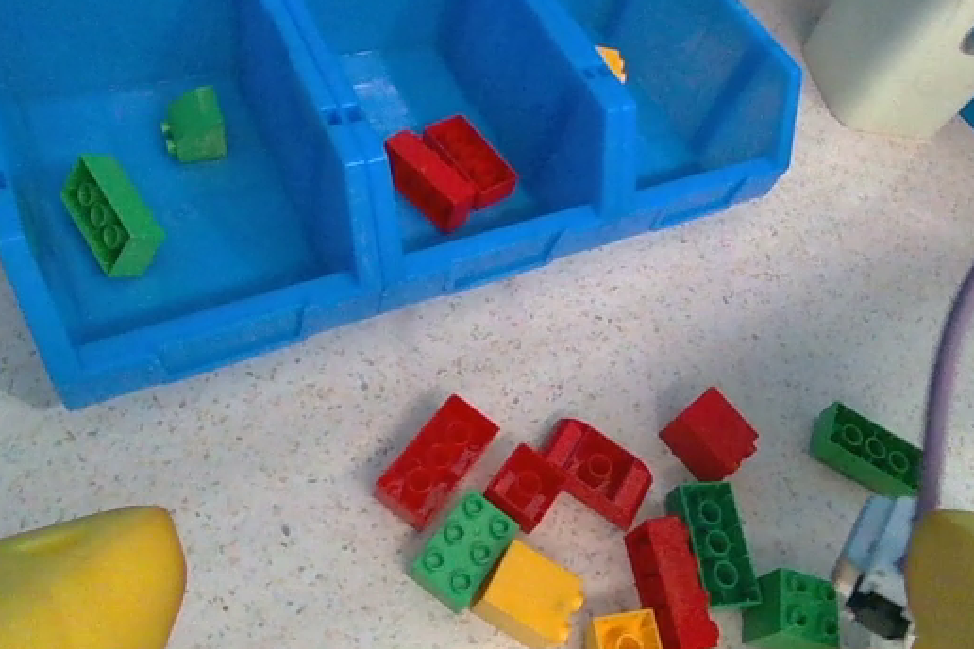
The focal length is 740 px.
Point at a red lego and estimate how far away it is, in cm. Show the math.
Position in the image: (414, 487)
Edges: (396, 511), (477, 410)
Apparent size = √((477 - 396)² + (511 - 410)²) = 129 px
Actual size ≈ 6.6 cm
Depth = focal length · actual size / apparent size = 740 · 6.6 / 129 = 37.9 cm
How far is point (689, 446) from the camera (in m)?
0.417
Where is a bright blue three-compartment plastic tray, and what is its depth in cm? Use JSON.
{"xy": [344, 27], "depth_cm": 51.4}
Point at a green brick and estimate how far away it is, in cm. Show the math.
Position in the image: (705, 506)
Edges: (694, 483), (730, 606)
Apparent size = √((730 - 694)² + (606 - 483)²) = 128 px
Actual size ≈ 6.4 cm
Depth = focal length · actual size / apparent size = 740 · 6.4 / 128 = 37.0 cm
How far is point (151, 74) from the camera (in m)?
0.467
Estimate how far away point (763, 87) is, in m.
0.502
